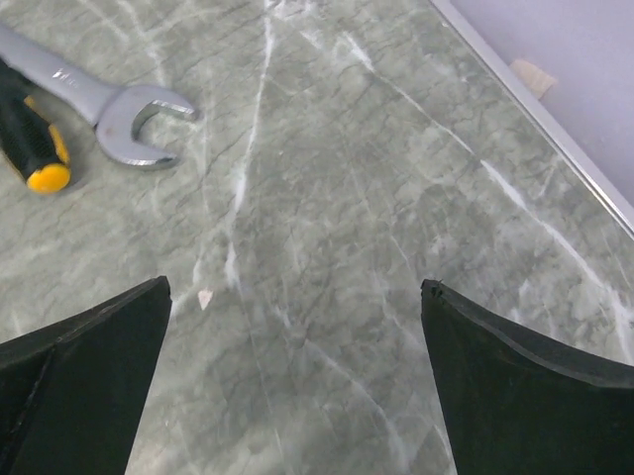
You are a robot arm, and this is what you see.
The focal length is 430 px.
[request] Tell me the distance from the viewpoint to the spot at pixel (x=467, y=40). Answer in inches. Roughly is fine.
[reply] Around 10 in.
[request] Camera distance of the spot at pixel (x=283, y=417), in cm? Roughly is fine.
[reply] Around 18 cm.
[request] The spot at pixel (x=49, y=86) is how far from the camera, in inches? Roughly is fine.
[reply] Around 9 in.
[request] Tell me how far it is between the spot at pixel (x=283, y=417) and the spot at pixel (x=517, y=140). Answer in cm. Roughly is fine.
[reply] Around 18 cm.
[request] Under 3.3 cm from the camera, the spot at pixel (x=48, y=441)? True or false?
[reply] False.
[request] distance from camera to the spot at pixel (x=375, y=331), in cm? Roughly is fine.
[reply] Around 19 cm.
